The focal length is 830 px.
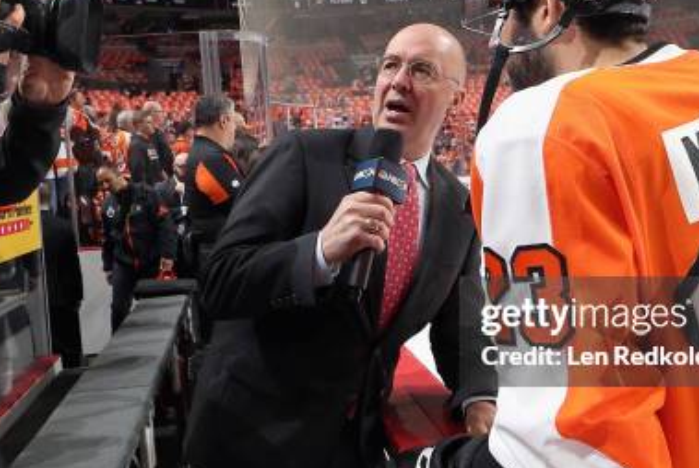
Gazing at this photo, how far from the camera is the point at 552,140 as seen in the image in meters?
0.73

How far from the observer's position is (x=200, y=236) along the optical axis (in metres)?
3.76

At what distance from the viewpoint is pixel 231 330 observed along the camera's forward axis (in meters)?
1.45

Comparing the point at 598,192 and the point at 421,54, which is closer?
the point at 598,192

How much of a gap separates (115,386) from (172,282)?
1579 millimetres

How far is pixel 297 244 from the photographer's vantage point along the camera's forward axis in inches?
50.4

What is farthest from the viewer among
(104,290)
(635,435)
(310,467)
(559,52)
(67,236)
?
(104,290)

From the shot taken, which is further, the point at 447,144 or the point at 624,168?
the point at 447,144

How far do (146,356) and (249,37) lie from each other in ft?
9.55

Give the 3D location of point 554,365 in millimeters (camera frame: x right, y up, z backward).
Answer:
(178, -114, -725)

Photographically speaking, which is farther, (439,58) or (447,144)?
(447,144)

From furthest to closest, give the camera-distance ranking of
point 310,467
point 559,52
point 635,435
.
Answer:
1. point 310,467
2. point 559,52
3. point 635,435

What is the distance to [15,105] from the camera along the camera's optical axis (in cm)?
122

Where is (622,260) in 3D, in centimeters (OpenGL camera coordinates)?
(24, -2, -72)

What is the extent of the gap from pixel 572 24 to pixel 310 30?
230 inches

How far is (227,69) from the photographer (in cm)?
544

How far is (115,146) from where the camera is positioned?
6733 mm

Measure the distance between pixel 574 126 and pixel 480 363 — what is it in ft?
2.17

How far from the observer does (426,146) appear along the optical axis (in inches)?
63.0

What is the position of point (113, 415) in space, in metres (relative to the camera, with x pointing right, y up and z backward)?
(-0.62, -0.47, -2.20)

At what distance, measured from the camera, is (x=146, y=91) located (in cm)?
951

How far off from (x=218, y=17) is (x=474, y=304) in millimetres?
21465

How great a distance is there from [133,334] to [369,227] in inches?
84.1
